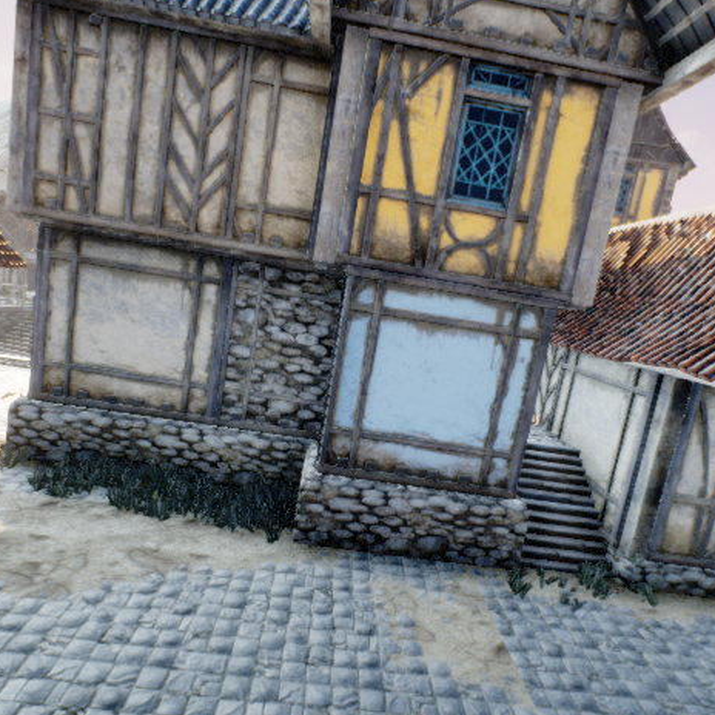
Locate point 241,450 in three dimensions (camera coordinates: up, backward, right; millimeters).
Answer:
(-1623, -8477, -2004)

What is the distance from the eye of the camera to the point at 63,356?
8341mm

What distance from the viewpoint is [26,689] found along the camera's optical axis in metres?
4.04

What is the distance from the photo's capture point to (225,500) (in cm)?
780

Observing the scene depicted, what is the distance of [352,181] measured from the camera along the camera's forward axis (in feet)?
22.0

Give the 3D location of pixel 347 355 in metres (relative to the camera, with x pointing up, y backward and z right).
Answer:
(0.02, -6.98, -0.14)

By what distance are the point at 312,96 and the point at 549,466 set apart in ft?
23.8

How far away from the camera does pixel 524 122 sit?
673cm

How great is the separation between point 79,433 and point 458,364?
6.38 m

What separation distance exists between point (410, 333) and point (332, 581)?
11.4 feet

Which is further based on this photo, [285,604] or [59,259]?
[59,259]

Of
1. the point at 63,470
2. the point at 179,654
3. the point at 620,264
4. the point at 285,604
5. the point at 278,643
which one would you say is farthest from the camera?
the point at 620,264

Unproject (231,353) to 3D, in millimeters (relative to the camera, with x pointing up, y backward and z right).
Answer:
(51, -8457, -2146)

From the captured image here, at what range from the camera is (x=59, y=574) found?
556cm

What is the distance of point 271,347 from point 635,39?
679 cm

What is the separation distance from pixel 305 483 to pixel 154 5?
675 centimetres

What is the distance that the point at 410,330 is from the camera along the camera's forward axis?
274 inches

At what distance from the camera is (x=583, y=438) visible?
29.8ft

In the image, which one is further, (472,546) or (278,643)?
(472,546)

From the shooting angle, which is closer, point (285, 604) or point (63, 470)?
point (285, 604)

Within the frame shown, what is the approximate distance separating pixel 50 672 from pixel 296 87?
24.9ft

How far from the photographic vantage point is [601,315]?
9513 millimetres

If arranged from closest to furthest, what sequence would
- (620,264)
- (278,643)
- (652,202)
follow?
(278,643) < (620,264) < (652,202)
